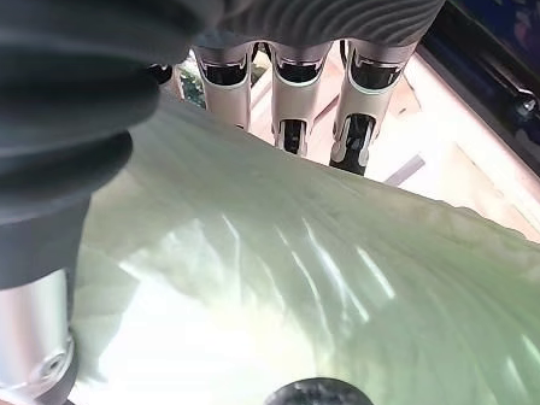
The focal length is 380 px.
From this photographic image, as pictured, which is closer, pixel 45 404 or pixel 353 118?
pixel 45 404

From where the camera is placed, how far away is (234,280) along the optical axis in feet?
0.29

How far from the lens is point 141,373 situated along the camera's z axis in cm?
8.7

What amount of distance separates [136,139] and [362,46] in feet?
0.22

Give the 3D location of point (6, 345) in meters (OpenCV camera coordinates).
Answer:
(-0.047, 0.025, 0.065)

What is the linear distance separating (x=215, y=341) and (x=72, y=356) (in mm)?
32

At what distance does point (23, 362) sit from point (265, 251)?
54mm

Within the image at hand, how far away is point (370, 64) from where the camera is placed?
0.12 metres

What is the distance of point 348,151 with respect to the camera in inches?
5.78

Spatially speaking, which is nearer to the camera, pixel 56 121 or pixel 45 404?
pixel 56 121

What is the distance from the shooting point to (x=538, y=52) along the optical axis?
29.0 centimetres

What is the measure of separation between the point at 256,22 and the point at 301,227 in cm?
4.6

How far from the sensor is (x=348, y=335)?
85 mm

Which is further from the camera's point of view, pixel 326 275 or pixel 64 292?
pixel 326 275

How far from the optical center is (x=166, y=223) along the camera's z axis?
0.09 meters

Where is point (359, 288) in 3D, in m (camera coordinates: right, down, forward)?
(0.022, 0.021, 0.090)

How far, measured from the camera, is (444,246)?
0.10 m
